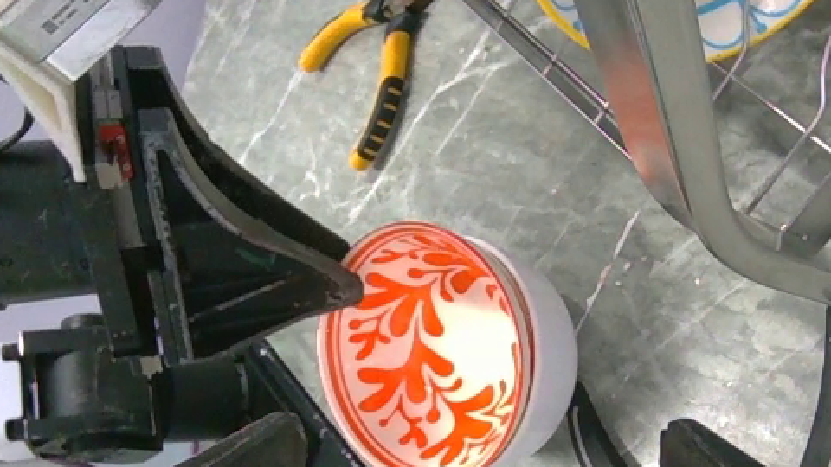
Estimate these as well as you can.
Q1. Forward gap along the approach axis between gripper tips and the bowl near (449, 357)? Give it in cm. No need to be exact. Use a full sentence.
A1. Measured along the approach axis, the fingertips are short of the bowl near (449, 357) by 15 centimeters.

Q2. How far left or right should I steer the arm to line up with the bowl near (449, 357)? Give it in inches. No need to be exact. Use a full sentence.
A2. I need to move sideways to line up with the bowl near (449, 357), and the move is 1 inch to the left.

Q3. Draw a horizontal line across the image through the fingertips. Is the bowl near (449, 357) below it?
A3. No.

